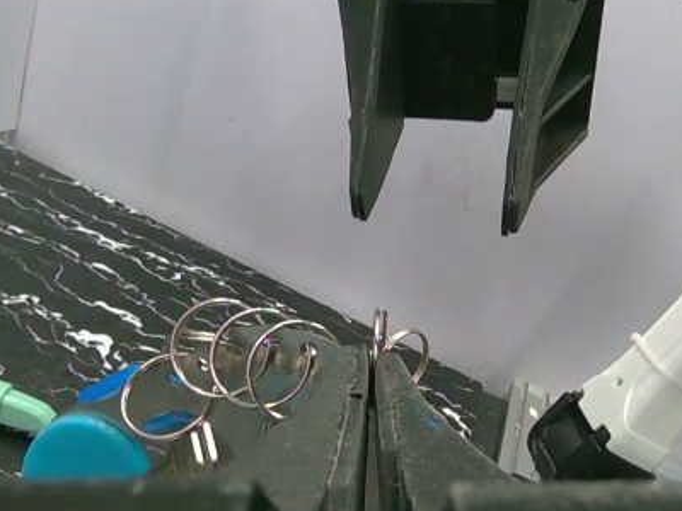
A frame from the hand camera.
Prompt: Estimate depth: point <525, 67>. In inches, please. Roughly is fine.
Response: That's 9 inches.

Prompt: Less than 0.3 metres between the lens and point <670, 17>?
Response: Nope.

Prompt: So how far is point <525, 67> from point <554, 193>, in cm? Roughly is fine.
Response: Around 53 centimetres.

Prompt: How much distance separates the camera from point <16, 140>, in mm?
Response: Its depth is about 945 millimetres.

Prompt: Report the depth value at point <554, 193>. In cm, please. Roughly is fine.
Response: Approximately 72 centimetres.

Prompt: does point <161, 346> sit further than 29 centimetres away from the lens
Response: Yep.

